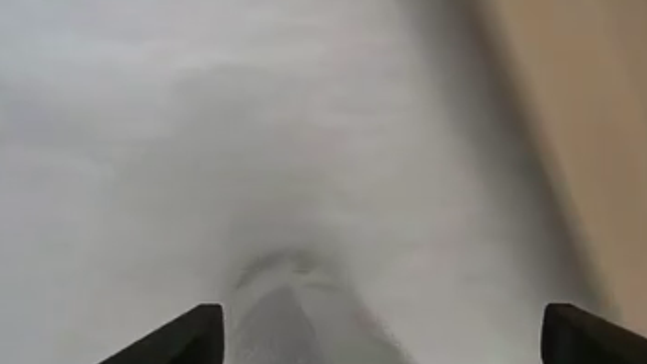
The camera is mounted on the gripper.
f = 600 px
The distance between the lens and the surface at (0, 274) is 0.229 m.
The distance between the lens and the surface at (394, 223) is 0.254 m.
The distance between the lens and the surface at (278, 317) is 0.177 m.
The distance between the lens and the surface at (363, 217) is 0.251 m.
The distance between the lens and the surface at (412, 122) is 0.249 m.
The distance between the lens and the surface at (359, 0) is 0.237 m.
